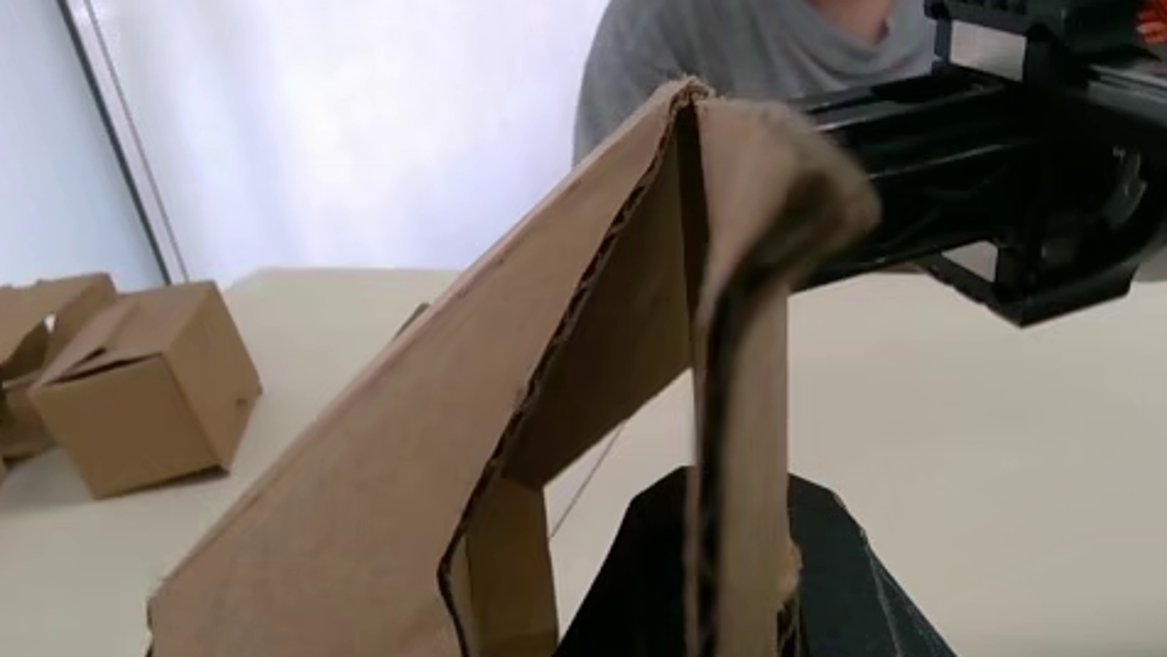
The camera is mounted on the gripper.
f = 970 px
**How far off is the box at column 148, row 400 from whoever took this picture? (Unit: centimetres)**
51

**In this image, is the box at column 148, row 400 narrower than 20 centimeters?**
Yes.

